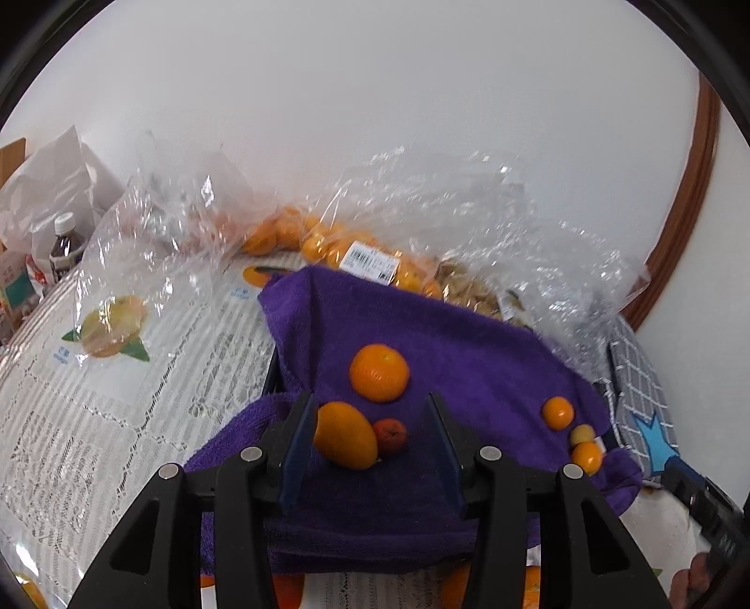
(1) Tapping the large orange at pixel 378,371 on its left side as the camera sees it: will that move the large orange at pixel 378,371 away from the small orange at pixel 558,411?
Solution: no
(2) For the shortest reach from an image edge to the small orange at pixel 558,411, should the arm enter from the right or left edge?
Solution: right
